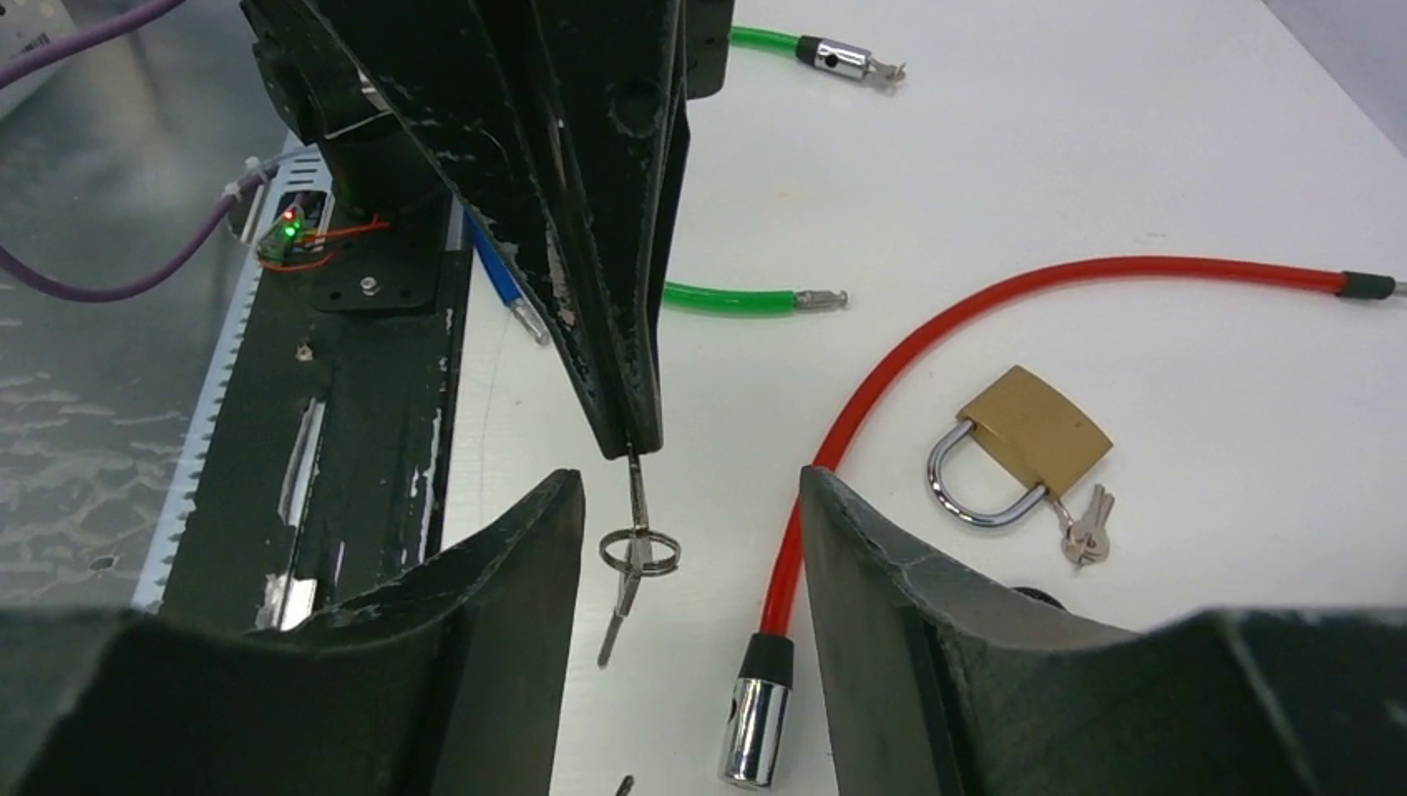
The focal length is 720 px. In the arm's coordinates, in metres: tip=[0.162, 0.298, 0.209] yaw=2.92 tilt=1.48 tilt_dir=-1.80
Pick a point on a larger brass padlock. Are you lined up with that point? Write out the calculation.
Larger brass padlock: pixel (1032, 428)
Spot straight below the gripper: (665, 690)
Offset right in the image ≈ 0.191 m
Offset up in the image ≈ 0.131 m
Image right, in the arm's axes = (cos(yaw), sin(yaw)) = (cos(2.92), sin(2.92)) = (-0.976, 0.220)
Image up, in the arm's axes = (-sin(yaw), cos(yaw)) = (-0.220, -0.976)
Move = offset right × image right + offset up × image up = 0.191 × (-0.976, 0.220) + 0.131 × (-0.220, -0.976) = (-0.215, -0.086) m
Target = tip + move = (0.162, 0.298) + (-0.215, -0.086) = (-0.053, 0.212) m
Distance to move = √((-0.215)² + (-0.086)²) = 0.232 m
Lined up (within 0.02 m)? 0.232 ≥ 0.02, so no
